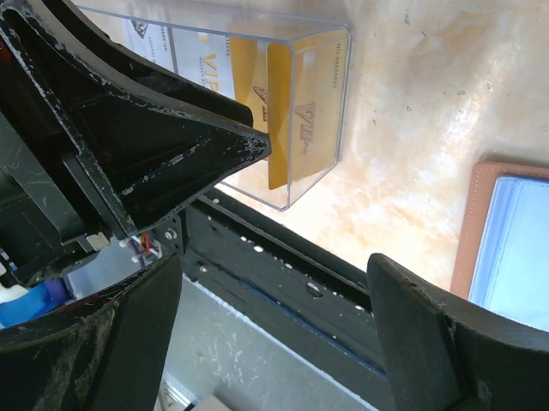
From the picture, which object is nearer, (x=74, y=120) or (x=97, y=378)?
(x=97, y=378)

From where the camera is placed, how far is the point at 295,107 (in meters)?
0.202

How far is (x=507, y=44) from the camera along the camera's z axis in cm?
16.6

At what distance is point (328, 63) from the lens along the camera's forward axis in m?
0.209

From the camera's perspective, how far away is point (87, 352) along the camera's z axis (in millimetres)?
76

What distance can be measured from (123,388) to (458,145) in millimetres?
193

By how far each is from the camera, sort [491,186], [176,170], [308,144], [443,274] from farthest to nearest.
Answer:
[443,274] → [308,144] → [491,186] → [176,170]

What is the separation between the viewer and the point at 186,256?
43.7 cm

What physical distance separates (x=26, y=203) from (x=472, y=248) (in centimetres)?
37.6

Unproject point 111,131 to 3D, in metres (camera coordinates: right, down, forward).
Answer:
(-0.064, -0.029, 0.146)

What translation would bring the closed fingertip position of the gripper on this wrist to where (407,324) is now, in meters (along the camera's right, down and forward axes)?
(0.037, 0.012, -0.046)

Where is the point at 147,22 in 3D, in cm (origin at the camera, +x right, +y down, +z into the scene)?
(-10.0, -14.5, 29.5)

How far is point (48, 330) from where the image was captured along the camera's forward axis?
7.4 cm

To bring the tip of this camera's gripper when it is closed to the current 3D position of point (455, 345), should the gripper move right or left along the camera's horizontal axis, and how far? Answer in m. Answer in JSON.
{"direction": "right", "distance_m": 0.037}

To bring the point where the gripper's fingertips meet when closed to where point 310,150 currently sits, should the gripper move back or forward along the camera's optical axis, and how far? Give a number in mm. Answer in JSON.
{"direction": "forward", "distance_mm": 80}

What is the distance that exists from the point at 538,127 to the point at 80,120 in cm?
20.1

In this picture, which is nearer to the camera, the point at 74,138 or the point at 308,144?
the point at 74,138

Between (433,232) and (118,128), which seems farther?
(433,232)

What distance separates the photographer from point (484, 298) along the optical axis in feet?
0.730

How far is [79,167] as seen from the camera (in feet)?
0.456

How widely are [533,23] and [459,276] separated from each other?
14.8 cm

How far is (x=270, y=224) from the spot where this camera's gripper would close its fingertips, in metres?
0.188

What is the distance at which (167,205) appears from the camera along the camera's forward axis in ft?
0.560

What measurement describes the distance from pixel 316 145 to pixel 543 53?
0.121 meters

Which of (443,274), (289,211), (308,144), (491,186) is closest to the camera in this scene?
(491,186)

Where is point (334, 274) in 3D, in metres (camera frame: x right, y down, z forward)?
(0.052, 0.060, 0.321)

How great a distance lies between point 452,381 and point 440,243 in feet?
0.577
